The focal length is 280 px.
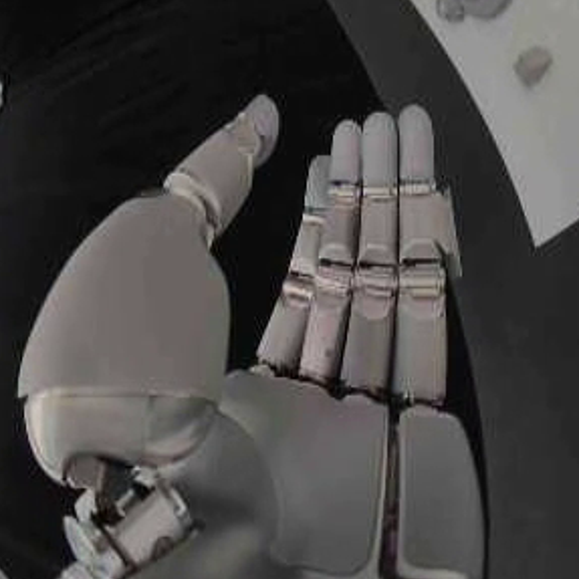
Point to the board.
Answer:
(561,33)

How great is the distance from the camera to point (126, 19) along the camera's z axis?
3.064 feet

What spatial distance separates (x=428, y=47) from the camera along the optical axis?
0.718 feet

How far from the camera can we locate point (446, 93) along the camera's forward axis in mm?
221

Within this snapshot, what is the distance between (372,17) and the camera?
293mm

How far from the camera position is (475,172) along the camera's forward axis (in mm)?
222

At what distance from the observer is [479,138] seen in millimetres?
201
